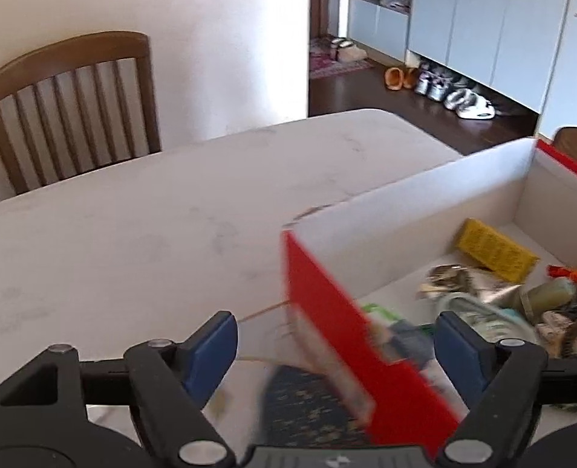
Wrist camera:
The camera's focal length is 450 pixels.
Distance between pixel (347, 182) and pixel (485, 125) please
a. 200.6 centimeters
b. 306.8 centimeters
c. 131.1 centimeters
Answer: a.
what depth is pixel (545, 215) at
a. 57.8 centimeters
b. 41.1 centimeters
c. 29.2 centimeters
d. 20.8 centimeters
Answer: b.
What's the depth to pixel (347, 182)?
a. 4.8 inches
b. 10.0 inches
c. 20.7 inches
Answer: c.
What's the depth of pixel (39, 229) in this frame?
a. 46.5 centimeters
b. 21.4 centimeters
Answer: a.
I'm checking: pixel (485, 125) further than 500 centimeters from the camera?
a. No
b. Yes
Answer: a.
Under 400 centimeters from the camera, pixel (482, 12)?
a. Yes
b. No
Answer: a.
